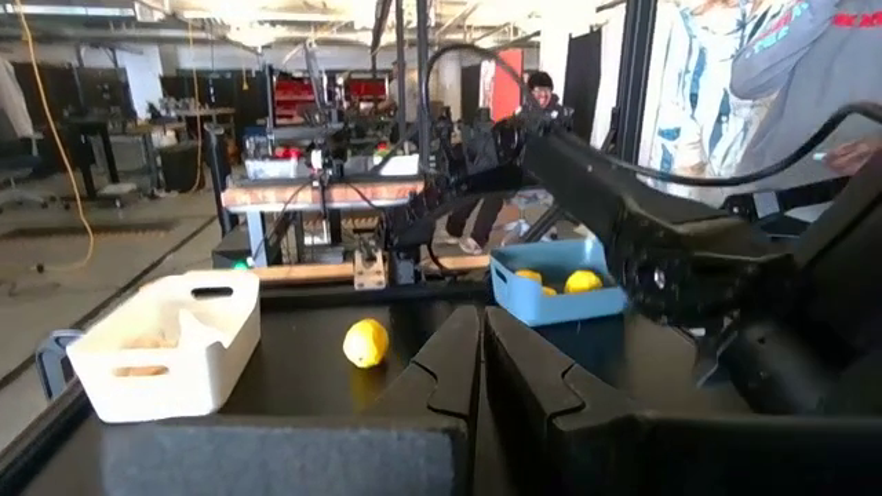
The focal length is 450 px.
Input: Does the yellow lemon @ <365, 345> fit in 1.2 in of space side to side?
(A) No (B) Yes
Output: (A) No
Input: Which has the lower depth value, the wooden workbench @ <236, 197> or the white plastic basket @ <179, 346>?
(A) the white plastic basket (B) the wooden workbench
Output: (A) the white plastic basket
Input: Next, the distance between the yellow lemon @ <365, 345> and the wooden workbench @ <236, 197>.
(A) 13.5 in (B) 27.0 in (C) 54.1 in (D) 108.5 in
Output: (C) 54.1 in
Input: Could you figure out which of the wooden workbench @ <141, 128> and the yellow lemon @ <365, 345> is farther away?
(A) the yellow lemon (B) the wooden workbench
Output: (B) the wooden workbench
